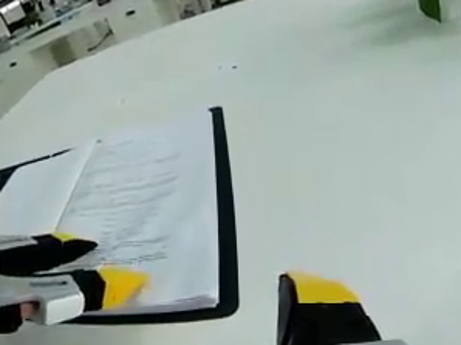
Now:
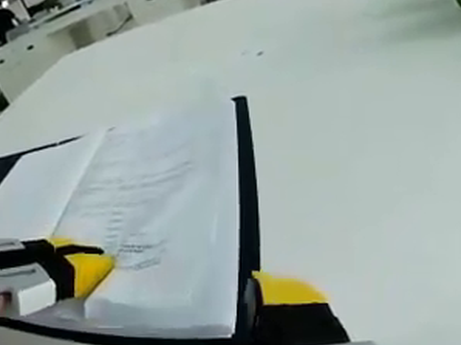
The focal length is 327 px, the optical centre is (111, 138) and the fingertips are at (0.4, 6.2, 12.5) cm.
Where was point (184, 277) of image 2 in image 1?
[173, 266]
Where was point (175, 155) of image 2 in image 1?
[159, 162]
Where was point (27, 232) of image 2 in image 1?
[32, 231]
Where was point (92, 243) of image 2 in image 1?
[89, 238]
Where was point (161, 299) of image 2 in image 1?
[154, 284]
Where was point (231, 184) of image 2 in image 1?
[209, 187]
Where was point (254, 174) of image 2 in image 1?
[230, 177]
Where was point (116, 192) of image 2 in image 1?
[108, 196]
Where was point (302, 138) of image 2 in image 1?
[272, 143]
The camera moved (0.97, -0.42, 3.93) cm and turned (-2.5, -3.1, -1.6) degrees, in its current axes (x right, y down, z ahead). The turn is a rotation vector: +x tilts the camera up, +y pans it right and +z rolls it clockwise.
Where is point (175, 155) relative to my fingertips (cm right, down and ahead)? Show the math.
In image 1: (159, 162)
Lens distortion: small
Corrected for the turn = (159, 162) rotated by (2.5, 3.1, 1.6) degrees = (177, 149)
Shift in y = 149 - 155 = -6 px, too small to triangulate
Depth by eye ≈ 34.7 cm
Right of the camera = (x - centre x) * depth / focal length = (175 - 111) * 34.7 / 327 = 6.8 cm
Down from the camera = (y - centre y) * depth / focal length = (155 - 138) * 34.7 / 327 = 1.8 cm
Offset = (right, down, depth) - fingertips = (6.8, 1.8, 34.7) - (0.4, 6.2, 12.5) = (6.4, -4.4, 22.2) cm
Between the fingers? no
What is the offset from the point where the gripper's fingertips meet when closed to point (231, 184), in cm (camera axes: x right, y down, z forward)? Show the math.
In image 1: (209, 187)
Lens distortion: small
Corrected for the turn = (209, 187) rotated by (2.5, 3.1, 1.6) degrees = (227, 176)
Shift in y = 176 - 184 = -8 px, too small to triangulate
Depth by eye ≈ 27.2 cm
Right of the camera ≈ 10.5 cm
Down from the camera ≈ 4.1 cm
Offset = (right, down, depth) - fingertips = (10.5, 4.1, 27.2) - (0.4, 6.2, 12.5) = (10.1, -2.1, 14.7) cm
Between the fingers? no
